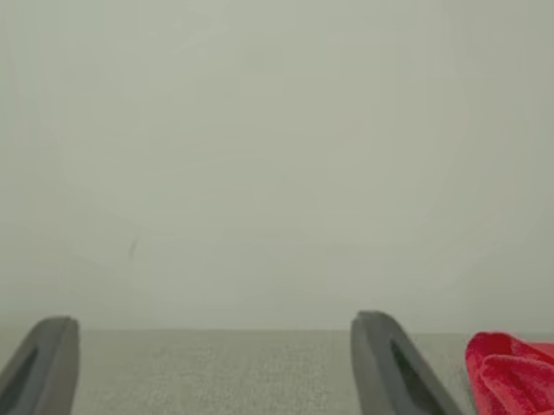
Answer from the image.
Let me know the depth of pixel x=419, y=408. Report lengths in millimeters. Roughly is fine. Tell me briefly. 91 millimetres.
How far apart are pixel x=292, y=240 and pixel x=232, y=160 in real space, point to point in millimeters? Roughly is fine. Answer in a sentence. They're about 81 millimetres apart.
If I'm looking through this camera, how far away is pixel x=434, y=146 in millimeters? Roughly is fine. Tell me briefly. 552 millimetres.
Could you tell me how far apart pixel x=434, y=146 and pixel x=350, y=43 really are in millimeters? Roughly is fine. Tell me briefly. Approximately 101 millimetres.
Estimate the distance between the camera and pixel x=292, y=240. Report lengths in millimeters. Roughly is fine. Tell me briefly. Approximately 577 millimetres.
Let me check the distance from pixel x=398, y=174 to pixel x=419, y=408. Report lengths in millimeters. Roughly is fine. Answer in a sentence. My estimate is 477 millimetres.
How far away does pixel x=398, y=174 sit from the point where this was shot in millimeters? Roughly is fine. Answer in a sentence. Pixel x=398, y=174 sits about 559 millimetres away.
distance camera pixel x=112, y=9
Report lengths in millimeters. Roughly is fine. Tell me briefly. Roughly 541 millimetres from the viewpoint.
